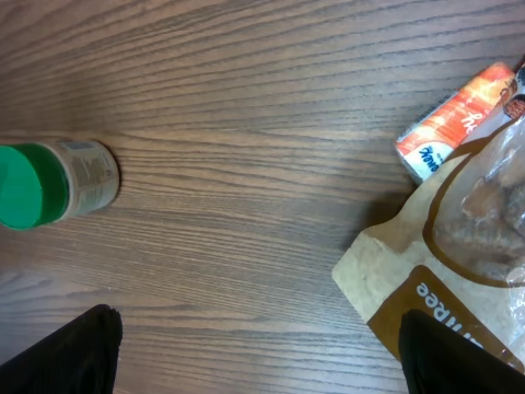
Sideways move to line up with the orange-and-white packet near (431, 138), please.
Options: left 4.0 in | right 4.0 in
right 4.0 in
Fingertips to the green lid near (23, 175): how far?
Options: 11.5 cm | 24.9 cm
24.9 cm
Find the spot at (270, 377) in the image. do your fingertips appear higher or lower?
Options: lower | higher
higher
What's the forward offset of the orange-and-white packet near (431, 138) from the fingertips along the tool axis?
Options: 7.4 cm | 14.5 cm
14.5 cm
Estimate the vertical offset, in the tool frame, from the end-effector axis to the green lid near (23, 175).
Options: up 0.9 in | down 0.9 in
down 0.9 in
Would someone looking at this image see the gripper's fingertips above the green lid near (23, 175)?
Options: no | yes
no
